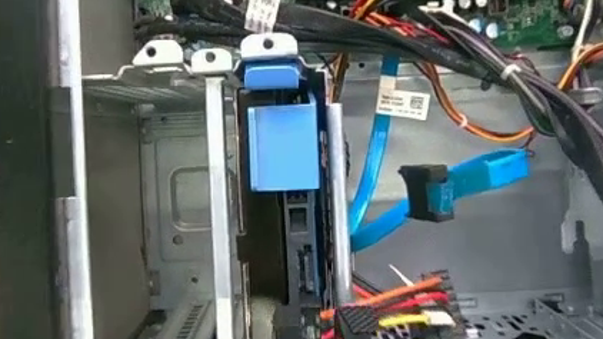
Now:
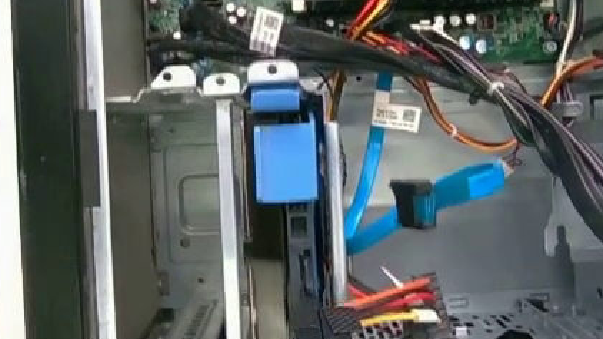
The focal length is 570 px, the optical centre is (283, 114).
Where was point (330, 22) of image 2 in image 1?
[332, 4]
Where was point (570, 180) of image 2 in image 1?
[594, 169]
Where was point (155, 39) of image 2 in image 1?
[144, 21]
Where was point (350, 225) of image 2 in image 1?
[354, 220]
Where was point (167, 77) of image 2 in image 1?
[151, 53]
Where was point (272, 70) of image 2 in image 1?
[268, 45]
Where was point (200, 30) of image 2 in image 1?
[193, 12]
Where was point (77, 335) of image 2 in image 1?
out of view
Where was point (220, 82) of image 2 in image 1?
[210, 58]
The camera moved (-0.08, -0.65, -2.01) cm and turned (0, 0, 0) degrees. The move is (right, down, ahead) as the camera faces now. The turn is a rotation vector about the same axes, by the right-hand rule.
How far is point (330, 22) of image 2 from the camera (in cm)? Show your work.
Same point in image 1: (332, 4)
Lens distortion: small
Corrected for the turn = (332, 4) rotated by (0, 0, 0) degrees = (332, 4)
Shift in y = 4 - 22 = -18 px
Pixels from centre = 4 - 114 = -110 px
Depth = (focal length * move down - pixels from centre * move ahead) / shift = (570 * (-0.65) - (-110) * (-2.01)) / (-18) = (-370.5 - 221.1) / (-18) = -591.6 / (-18) = 32.9 cm
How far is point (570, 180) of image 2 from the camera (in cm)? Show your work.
Same point in image 1: (594, 169)
Lens distortion: small
Corrected for the turn = (594, 169) rotated by (0, 0, 0) degrees = (594, 169)
Shift in x = 594 - 570 = 24 px
Pixels from centre = 594 - 283 = 311 px
Depth = (focal length * move right - pixels from centre * move ahead) / shift = (570 * (-0.08) - 311 * (-2.01)) / 24 = (-45.6 - (-625.11)) / 24 = 579.51 / 24 = 24.1 cm
